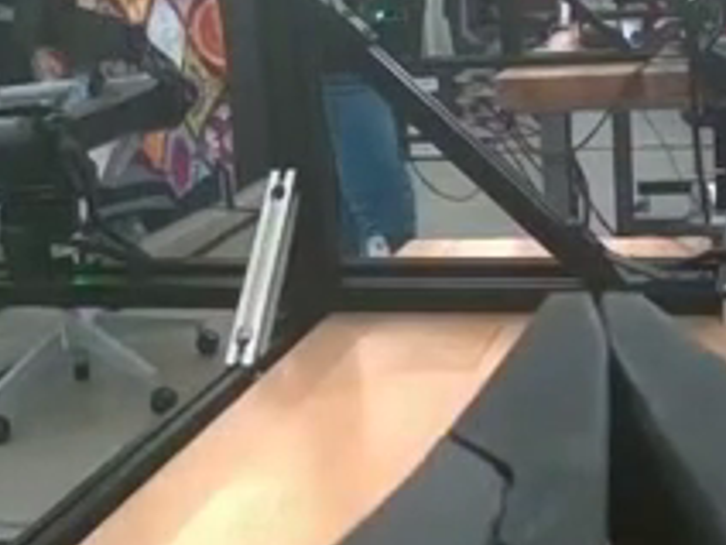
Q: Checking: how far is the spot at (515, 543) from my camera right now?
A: About 6.2 cm.
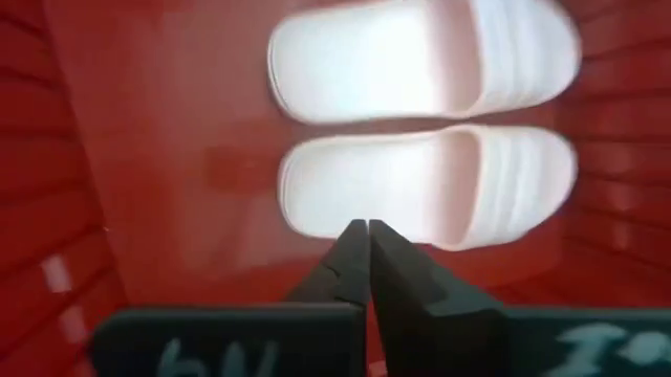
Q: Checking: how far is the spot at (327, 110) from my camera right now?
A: About 23.5 cm.
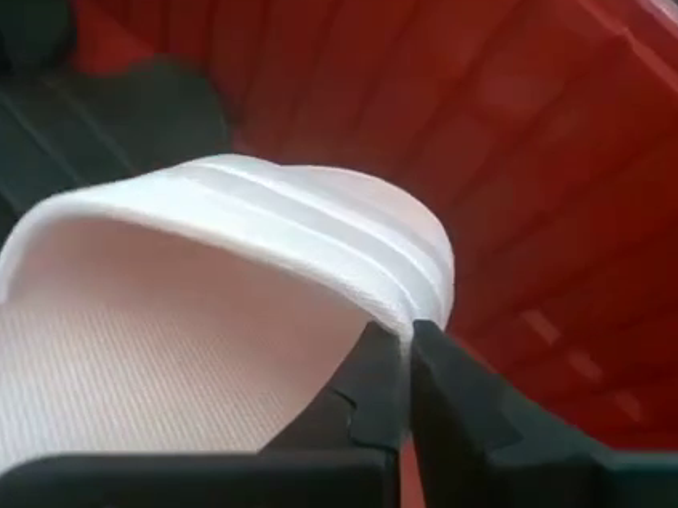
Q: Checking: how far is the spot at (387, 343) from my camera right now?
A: About 9.1 cm.
